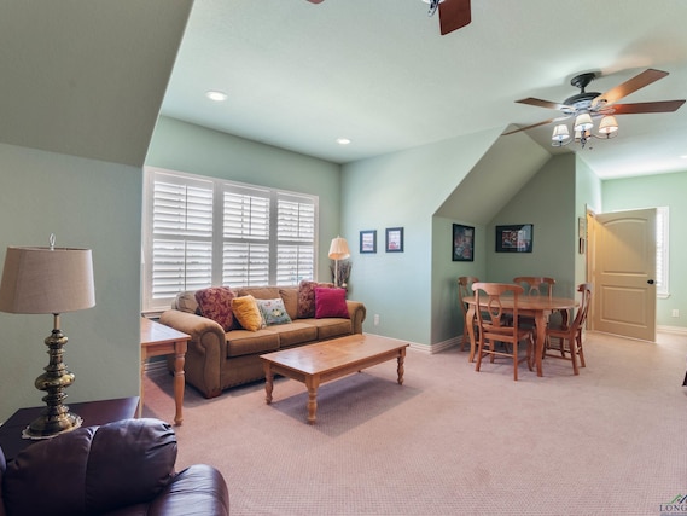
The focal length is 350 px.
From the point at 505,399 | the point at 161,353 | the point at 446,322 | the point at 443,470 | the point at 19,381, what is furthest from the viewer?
the point at 446,322

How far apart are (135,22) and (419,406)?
304cm

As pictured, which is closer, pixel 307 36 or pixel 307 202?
pixel 307 36

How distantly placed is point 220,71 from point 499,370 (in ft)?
13.1

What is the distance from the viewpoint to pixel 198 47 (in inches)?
92.9

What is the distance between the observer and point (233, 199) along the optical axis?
13.6ft

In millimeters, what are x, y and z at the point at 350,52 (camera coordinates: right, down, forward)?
(47, -1438, 2446)

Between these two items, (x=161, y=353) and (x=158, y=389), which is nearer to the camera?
(x=161, y=353)

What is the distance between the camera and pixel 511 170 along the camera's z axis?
478 cm

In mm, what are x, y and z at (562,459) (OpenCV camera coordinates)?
(1313, 1215, 2163)

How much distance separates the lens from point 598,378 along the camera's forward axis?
3685 mm

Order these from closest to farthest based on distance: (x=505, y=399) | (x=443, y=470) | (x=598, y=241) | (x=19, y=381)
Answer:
(x=19, y=381) < (x=443, y=470) < (x=505, y=399) < (x=598, y=241)

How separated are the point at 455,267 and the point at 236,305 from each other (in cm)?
310

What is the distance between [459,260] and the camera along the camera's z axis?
510 centimetres

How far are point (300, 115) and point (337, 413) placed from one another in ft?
9.29

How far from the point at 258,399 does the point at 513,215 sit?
4620 millimetres

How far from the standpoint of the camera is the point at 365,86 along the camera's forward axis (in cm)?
294

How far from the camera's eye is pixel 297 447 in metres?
2.21

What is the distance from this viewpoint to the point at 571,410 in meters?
2.90

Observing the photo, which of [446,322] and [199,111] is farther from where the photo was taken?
[446,322]

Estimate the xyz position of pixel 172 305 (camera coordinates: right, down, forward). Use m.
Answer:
(-1.78, 0.49, 3.54)

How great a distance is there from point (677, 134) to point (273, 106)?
4.63 metres

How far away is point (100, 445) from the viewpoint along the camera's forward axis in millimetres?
1121
